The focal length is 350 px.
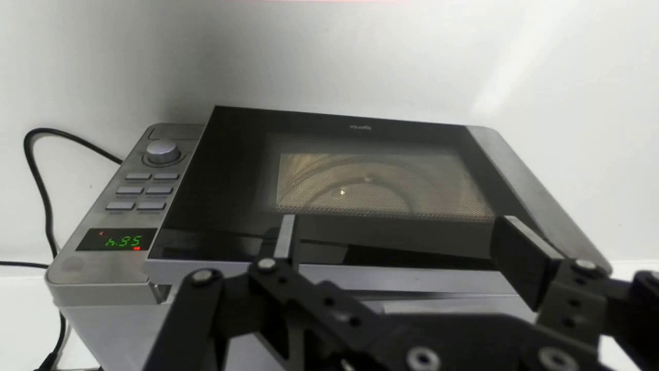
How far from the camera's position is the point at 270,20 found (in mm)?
386

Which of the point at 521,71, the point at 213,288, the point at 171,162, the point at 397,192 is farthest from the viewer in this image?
the point at 521,71

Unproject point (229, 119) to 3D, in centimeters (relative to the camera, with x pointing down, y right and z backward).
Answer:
(-7.8, -11.2, -41.9)

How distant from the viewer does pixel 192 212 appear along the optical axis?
29.0cm

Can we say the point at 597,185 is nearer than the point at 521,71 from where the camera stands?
No

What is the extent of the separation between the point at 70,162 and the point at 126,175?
20.2 cm

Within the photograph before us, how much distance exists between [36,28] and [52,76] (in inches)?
2.06

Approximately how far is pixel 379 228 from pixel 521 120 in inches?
12.51

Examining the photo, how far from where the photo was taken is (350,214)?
0.305 metres

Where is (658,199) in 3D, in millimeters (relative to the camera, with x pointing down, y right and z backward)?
(24, 558, -590)

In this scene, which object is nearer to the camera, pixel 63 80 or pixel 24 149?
pixel 63 80

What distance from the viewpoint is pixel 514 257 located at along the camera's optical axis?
0.141 meters

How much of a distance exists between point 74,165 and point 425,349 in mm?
556

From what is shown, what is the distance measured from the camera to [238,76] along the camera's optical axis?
42.2 centimetres

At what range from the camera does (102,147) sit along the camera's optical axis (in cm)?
47.2

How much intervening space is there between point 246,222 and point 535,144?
1.435ft

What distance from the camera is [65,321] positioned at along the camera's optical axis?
0.549 metres

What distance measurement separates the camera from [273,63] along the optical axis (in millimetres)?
415

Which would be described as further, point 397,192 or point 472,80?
point 472,80

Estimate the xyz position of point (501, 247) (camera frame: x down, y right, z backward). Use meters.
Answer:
(0.027, 0.076, -0.152)

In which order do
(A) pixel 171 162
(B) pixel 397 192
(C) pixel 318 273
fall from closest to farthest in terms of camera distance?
(C) pixel 318 273
(B) pixel 397 192
(A) pixel 171 162

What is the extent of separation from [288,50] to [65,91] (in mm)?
273

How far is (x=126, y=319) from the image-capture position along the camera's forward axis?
27.8 cm
